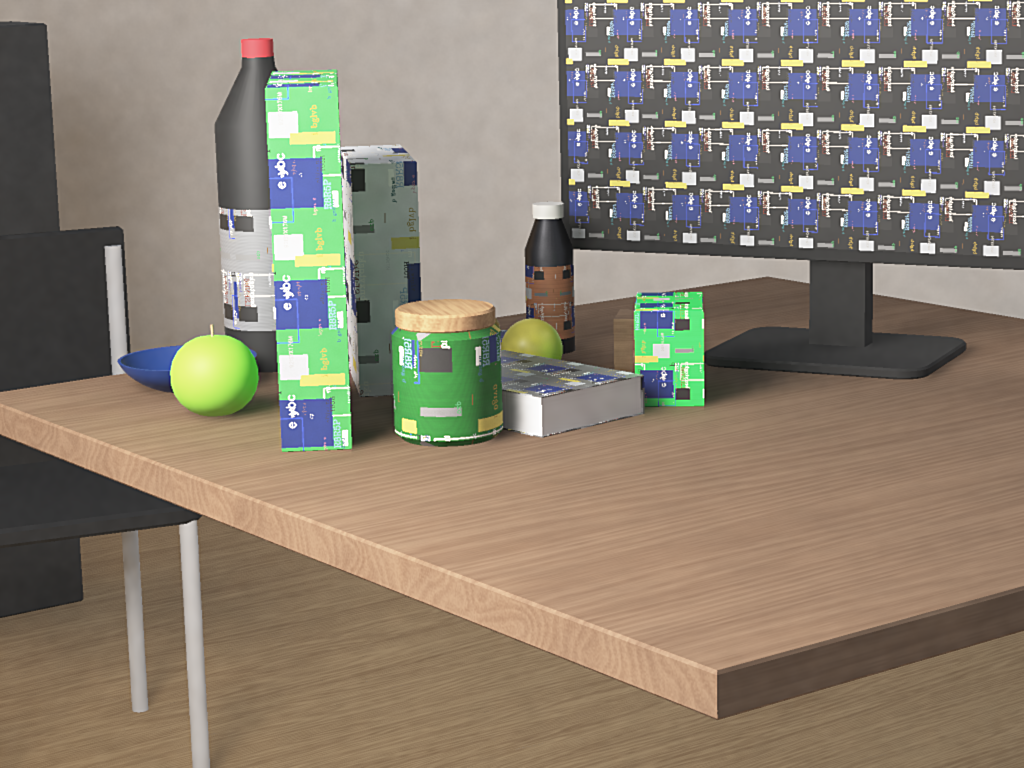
<question>The monitor at [799, 151] and the jar at [447, 372]: which is further from the camera?</question>
<answer>the monitor</answer>
<question>From where this photo was taken, how far away is the spot at [416, 231], in centimeters?</question>
<answer>208 centimeters</answer>
<question>Report the depth value at the box at [378, 256]. (Unit: centimeters)</question>
<answer>208 centimeters</answer>
<question>How much distance separates the camera from the spot at [134, 728], in centimeters?</question>
<answer>402 centimeters</answer>
<question>Depth comparison between the spot at [778, 75] and the spot at [411, 425]: which is farther?</question>
<answer>the spot at [778, 75]</answer>
<question>How far is the spot at [381, 255] from me, looking through this camera, in centimeters?</question>
<answer>208 centimeters</answer>
